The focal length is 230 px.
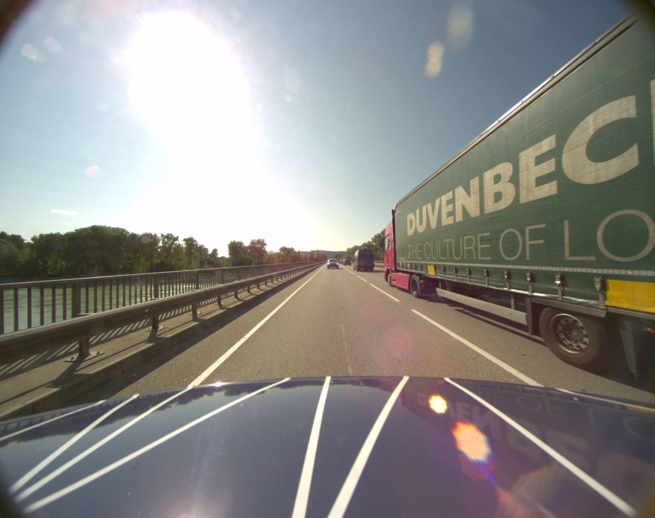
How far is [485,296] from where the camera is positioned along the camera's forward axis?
17.5 ft

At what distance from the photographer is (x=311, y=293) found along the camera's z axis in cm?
1159

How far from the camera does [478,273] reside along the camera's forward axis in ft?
16.1

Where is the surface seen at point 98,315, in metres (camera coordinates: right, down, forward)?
(-4.60, 1.08, 4.59)

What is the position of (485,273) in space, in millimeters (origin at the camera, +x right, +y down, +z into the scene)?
(3163, 247, 4651)

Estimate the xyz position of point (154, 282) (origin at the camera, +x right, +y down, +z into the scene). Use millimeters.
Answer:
(-4570, 556, 6013)

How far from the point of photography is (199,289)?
8119mm

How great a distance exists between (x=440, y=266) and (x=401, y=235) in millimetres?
3820

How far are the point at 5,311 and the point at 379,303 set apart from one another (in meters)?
8.27

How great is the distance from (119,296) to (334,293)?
25.9ft

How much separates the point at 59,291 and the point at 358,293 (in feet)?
30.5

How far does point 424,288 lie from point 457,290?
58.4 inches

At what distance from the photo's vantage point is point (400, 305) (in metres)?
8.03

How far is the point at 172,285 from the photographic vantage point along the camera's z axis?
672 cm

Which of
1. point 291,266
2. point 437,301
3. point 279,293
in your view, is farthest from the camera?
point 291,266

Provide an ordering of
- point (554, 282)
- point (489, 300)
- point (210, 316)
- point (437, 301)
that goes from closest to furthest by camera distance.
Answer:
point (554, 282)
point (489, 300)
point (210, 316)
point (437, 301)

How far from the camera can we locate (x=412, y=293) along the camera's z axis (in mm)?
8996

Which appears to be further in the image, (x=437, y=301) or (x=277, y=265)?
(x=277, y=265)

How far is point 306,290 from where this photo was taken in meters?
12.3

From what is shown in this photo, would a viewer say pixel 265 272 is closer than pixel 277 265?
Yes

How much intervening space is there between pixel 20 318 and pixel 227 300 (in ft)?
17.7

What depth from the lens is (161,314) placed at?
4431mm

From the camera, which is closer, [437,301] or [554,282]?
[554,282]
